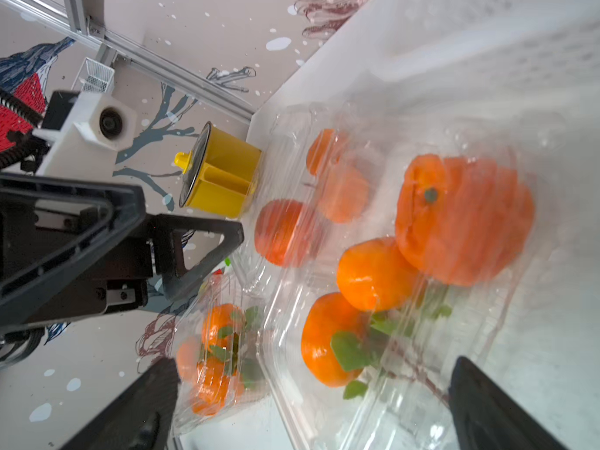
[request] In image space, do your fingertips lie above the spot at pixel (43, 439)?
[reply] yes
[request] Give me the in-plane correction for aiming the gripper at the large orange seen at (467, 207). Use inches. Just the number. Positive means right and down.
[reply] [3.1, -0.7]
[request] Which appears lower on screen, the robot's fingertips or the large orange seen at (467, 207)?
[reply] the robot's fingertips
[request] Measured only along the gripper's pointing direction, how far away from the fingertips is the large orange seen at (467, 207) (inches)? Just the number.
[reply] 2.9
